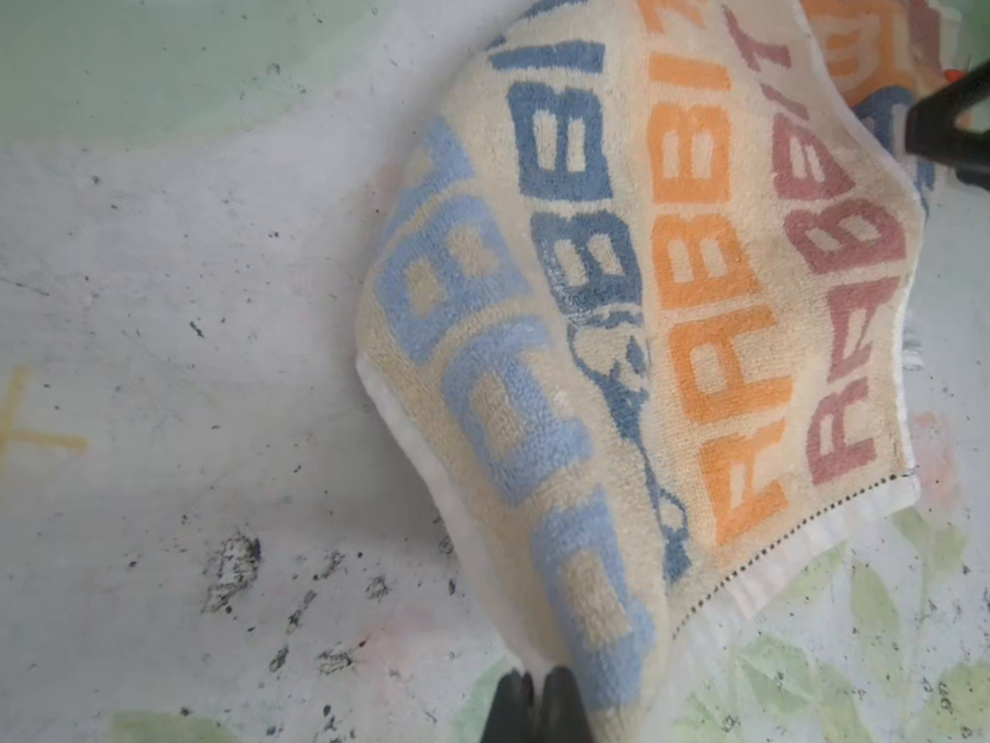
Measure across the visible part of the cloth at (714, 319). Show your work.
Actual size ≈ 22.3 cm
Opposite edges: (474, 58), (890, 511)
Apparent size = sqrt((890 - 474)^2 + (511 - 58)^2) = 615 px
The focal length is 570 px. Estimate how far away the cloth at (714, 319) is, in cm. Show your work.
Depth = focal length * actual size / apparent size = 570 * 22.3 / 615 = 20.7 cm
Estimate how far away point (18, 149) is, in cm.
14.7
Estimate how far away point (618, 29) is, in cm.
20.3
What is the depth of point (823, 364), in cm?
21.9
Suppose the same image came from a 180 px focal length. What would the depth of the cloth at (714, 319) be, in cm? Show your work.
Depth = focal length * actual size / apparent size = 180 * 22.3 / 615 = 6.5 cm
